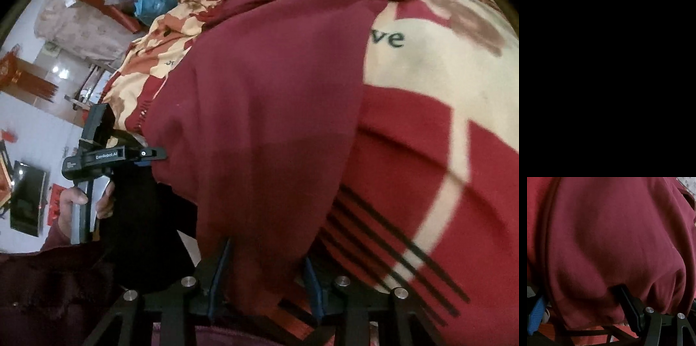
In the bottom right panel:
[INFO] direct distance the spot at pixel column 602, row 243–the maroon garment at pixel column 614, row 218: 22mm
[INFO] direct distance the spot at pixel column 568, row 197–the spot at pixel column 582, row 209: 14mm
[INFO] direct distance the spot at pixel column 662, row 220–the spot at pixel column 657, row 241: 45mm
